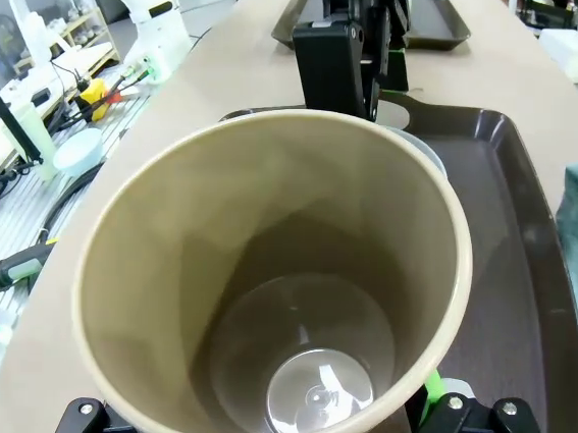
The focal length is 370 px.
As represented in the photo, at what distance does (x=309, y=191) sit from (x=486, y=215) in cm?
20.0

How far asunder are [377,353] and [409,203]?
0.08m

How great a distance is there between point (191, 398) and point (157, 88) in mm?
845

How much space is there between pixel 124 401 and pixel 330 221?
0.301 ft

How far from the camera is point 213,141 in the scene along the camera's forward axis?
0.360 ft

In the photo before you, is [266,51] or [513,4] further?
[513,4]

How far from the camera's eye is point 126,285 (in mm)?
96

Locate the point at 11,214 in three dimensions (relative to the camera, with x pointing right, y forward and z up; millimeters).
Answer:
(-589, 632, 13)

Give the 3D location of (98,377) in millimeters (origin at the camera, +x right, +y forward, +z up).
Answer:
(-38, 62, -32)

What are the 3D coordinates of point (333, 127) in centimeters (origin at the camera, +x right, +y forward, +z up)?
(1.3, 10.3, 2.5)

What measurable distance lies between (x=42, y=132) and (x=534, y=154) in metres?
0.80

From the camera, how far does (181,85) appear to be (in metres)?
0.49

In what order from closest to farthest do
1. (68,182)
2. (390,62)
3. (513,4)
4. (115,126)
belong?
1. (390,62)
2. (68,182)
3. (115,126)
4. (513,4)

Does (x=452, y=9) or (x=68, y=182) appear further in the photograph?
(x=68, y=182)

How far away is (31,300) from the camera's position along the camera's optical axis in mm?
288

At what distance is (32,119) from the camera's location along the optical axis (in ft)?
1.92

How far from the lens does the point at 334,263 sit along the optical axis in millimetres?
148

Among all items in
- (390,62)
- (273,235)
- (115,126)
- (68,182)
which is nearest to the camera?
(273,235)

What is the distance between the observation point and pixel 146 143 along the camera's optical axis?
41.1 cm

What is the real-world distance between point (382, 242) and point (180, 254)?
6.8cm

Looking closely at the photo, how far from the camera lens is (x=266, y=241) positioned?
141 mm

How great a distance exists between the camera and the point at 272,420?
14.2 centimetres
